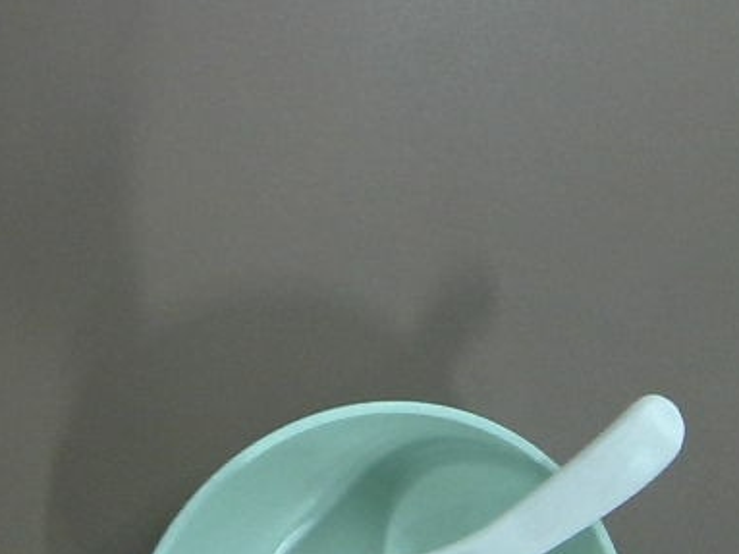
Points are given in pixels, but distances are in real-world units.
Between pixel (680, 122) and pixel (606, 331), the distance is 78 mm.
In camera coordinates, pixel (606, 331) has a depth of 312 mm.
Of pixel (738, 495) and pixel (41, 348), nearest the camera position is pixel (41, 348).
